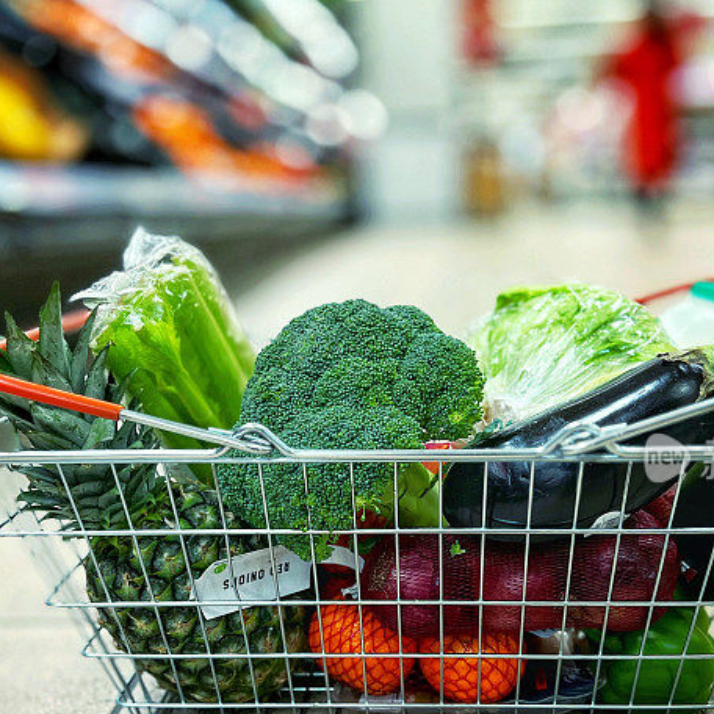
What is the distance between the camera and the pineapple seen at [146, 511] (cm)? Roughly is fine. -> 59 cm
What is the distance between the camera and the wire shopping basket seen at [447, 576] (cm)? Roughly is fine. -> 59 cm
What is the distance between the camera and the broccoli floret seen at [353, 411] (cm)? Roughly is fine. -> 55 cm
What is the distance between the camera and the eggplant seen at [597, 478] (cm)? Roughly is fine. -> 54 cm
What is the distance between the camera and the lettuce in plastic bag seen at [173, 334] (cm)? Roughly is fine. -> 63 cm
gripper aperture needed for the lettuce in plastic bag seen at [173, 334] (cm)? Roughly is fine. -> 7 cm
